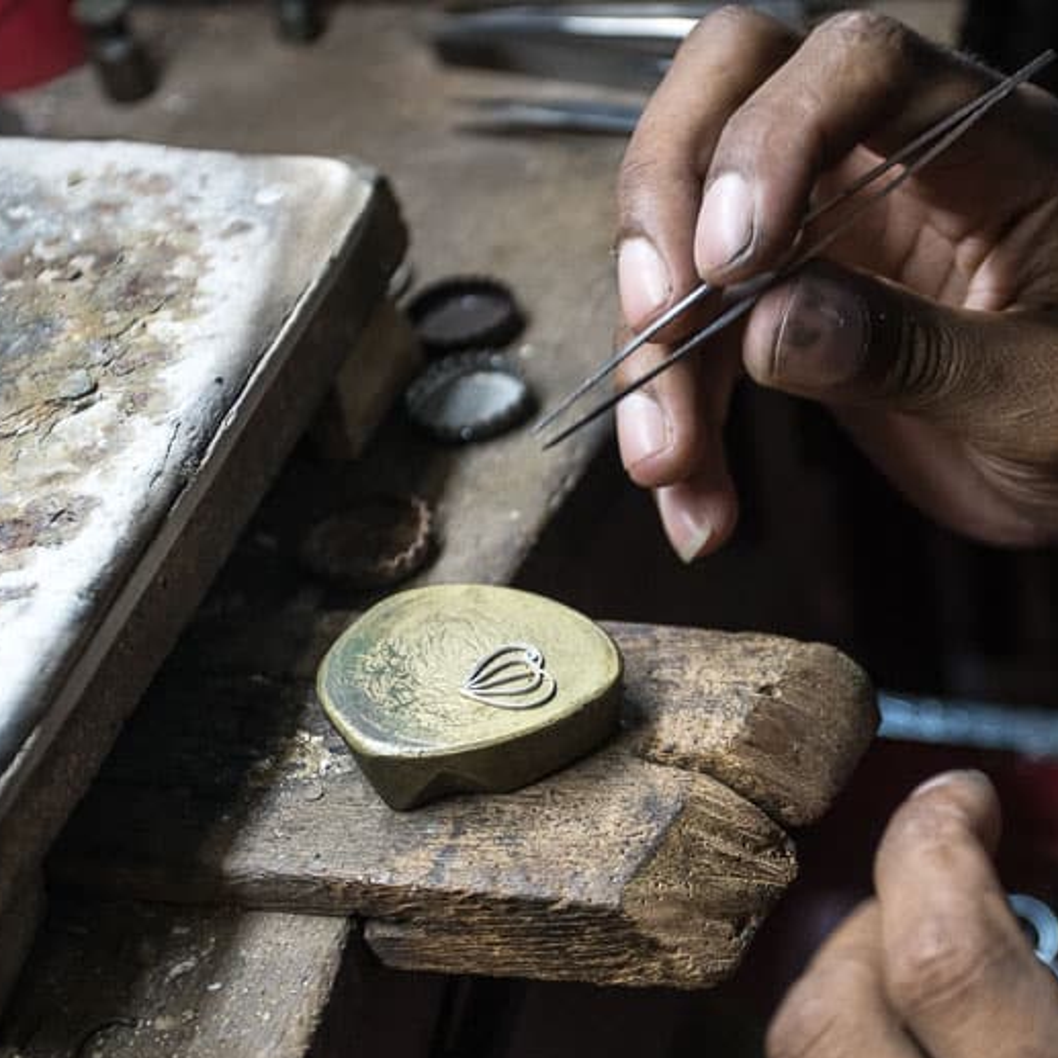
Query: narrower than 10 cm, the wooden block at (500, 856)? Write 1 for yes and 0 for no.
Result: 1
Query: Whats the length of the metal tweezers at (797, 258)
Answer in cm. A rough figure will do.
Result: 14
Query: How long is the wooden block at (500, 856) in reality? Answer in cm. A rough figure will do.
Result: 15
